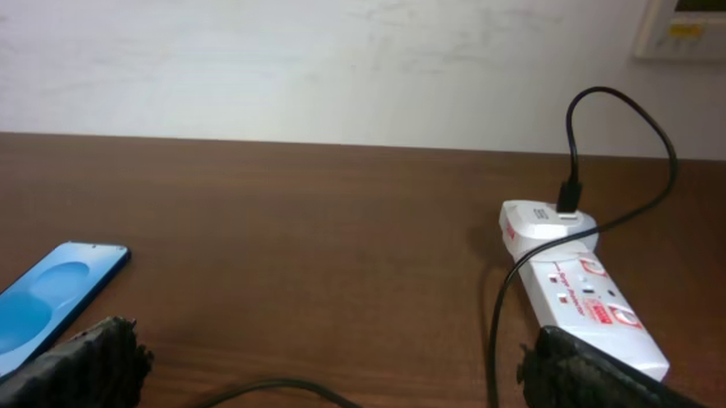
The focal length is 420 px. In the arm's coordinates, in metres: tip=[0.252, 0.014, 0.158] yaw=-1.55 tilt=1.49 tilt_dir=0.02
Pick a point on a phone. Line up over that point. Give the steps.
Phone: at (22, 321)
Spot straight below the gripper: below the picture
Error right in the picture: about -0.239 m
Error up in the picture: about 0.156 m
Picture right, in the arm's axes = (cos(yaw), sin(yaw)) = (cos(-1.55), sin(-1.55)) = (0.021, -1.000)
Picture up, in the arm's axes = (-sin(yaw), cos(yaw)) = (1.000, 0.021)
Move = error right * picture right + error up * picture up = -0.239 * (0.021, -1.000) + 0.156 * (1.000, 0.021) = (0.151, 0.242) m
Target = tip + move = (0.252, 0.014) + (0.151, 0.242) = (0.403, 0.256) m
Distance to move = sqrt(0.151^2 + 0.242^2) = 0.285 m
Lined up already (within 0.02 m)? 0.285 >= 0.02, so no
